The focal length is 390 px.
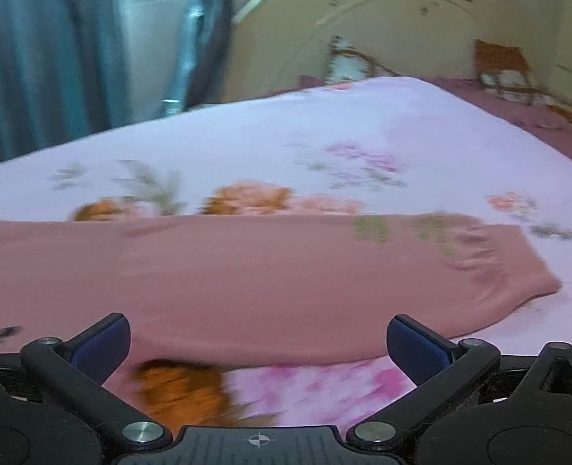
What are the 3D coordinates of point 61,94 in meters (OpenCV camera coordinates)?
(-0.753, -0.467, 1.126)

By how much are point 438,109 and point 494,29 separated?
4.852 feet

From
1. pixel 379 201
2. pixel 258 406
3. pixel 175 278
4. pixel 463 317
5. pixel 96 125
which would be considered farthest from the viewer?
pixel 96 125

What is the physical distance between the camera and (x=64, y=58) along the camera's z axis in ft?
3.46

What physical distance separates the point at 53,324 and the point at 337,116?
1.605 feet

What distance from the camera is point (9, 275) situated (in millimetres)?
317

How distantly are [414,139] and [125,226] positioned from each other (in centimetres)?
40.6

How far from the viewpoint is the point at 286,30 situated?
1.31 m

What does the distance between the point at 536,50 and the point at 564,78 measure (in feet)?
1.01

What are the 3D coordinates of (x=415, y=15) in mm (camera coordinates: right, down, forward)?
(563, -900, 1426)

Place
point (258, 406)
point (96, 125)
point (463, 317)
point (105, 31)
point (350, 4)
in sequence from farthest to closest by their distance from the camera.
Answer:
1. point (350, 4)
2. point (96, 125)
3. point (105, 31)
4. point (463, 317)
5. point (258, 406)

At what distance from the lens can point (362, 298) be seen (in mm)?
317

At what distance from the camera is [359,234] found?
1.255ft

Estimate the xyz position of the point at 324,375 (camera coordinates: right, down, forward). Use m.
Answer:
(0.028, 0.099, 0.264)

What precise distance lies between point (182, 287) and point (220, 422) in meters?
0.12

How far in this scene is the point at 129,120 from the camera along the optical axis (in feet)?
4.07

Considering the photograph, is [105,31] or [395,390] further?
[105,31]

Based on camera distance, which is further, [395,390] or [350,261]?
[350,261]

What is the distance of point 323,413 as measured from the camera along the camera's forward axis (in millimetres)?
239

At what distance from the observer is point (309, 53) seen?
54.84 inches

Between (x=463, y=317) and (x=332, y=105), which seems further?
(x=332, y=105)

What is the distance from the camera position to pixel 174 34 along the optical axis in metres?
1.23

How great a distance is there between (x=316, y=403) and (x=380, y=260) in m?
0.15
